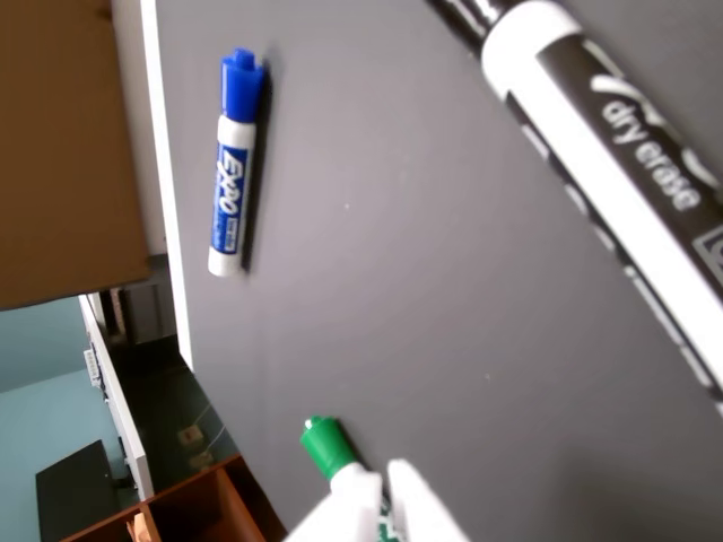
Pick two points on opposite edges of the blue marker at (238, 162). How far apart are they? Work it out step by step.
Actual size ≈ 1.7 cm
Endpoints: (217, 161), (251, 163)
Apparent size = √((251 − 217)² + (163 − 161)²) = 34 px
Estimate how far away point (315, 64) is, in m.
0.136
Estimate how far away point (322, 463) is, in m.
0.181
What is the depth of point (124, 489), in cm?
194.6
